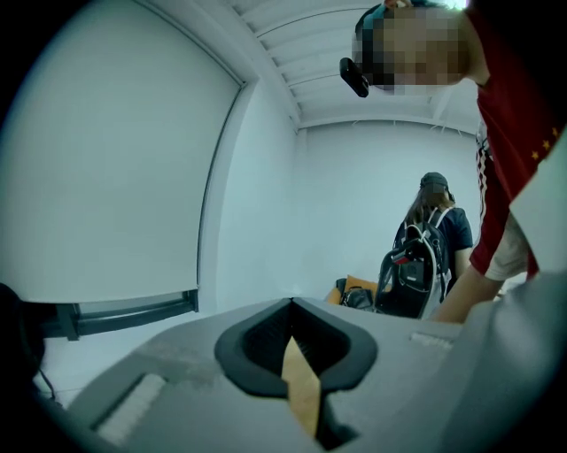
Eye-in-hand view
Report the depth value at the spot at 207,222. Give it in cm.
~84.7 cm
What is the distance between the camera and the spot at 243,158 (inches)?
~35.5 in
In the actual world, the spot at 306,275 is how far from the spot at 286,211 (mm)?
~807 mm
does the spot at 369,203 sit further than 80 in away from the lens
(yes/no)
no
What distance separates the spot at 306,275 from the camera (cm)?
~155.3 cm
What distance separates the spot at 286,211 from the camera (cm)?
~155.9 cm
